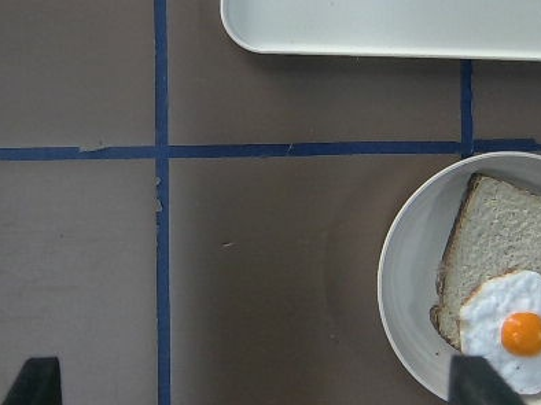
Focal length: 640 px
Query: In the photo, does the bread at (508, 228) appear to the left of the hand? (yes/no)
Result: no
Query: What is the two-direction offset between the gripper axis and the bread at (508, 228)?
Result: Shift 8.7 in to the right and 1.6 in down.
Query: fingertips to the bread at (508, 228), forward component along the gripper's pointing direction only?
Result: 12.5 in in the pointing direction.
